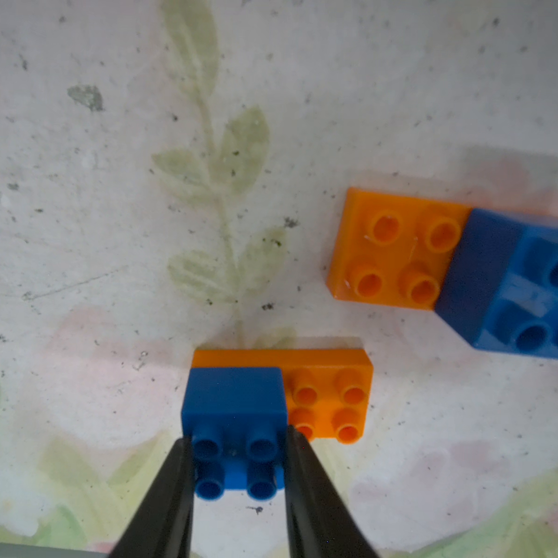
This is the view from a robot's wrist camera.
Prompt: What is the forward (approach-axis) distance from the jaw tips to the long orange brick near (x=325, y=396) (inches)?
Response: ~0.7 inches

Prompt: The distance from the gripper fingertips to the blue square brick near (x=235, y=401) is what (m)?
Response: ~0.015 meters

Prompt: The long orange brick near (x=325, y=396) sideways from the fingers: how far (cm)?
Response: right 3.1 centimeters

